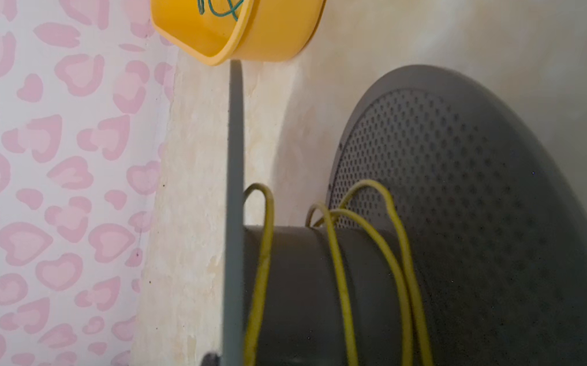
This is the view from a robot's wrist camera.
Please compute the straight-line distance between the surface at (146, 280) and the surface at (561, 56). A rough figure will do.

About 23 in

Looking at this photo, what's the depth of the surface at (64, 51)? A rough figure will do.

About 18 in

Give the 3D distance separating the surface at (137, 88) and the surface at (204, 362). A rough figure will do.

About 21 in

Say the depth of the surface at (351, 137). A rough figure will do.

About 7 in

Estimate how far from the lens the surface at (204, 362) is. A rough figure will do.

About 4 in

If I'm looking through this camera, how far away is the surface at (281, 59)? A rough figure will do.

About 11 in

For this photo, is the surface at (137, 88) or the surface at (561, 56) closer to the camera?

The surface at (561, 56)

